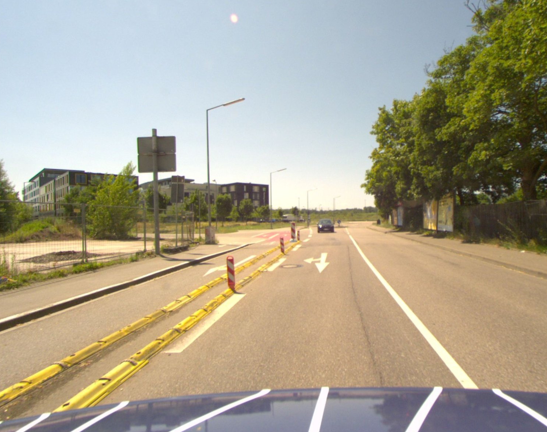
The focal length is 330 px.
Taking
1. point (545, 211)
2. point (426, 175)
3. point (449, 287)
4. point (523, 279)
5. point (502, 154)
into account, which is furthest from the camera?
point (426, 175)

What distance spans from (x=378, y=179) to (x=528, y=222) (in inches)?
863

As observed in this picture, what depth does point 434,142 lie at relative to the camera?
16023mm

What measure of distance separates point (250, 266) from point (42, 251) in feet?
47.3

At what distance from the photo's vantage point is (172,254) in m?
15.2

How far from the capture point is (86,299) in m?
7.87

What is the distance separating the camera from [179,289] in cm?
879

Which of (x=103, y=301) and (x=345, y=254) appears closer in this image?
(x=103, y=301)

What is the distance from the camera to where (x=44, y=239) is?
28442mm

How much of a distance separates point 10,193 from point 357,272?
4342 centimetres

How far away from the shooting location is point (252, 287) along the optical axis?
8451 mm

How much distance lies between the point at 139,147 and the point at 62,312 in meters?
9.25

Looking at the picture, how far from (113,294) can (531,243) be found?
1411cm

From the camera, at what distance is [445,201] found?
21677 mm

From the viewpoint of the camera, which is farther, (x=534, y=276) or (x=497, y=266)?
(x=497, y=266)

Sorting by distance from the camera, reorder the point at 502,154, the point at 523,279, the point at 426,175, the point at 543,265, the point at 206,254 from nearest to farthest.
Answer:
the point at 523,279
the point at 543,265
the point at 502,154
the point at 206,254
the point at 426,175

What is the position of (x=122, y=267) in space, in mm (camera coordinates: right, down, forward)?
(-5005, 1767, 12477)

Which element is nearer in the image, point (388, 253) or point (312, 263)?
point (312, 263)

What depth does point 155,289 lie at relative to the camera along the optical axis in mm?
9151

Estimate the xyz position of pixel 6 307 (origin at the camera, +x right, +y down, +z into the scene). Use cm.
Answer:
(-514, 181, 752)

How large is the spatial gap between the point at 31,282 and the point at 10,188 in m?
38.7

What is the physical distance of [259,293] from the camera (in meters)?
7.74

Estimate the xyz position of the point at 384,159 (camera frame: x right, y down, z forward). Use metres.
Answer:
(9.84, -4.94, 27.96)
